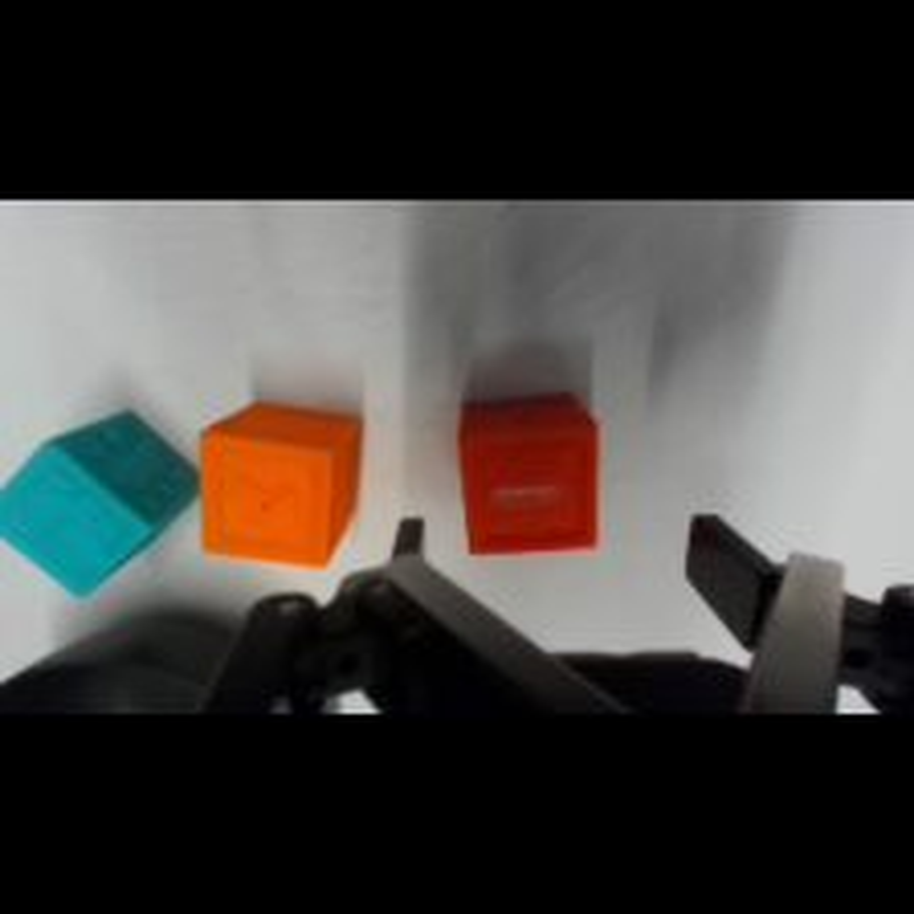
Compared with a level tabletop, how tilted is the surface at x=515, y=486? 1 degree.
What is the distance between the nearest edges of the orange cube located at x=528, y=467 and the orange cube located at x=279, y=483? 0.048 m.
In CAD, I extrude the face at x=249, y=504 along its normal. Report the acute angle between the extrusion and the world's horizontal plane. 88 degrees.
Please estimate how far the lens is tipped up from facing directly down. 18 degrees.
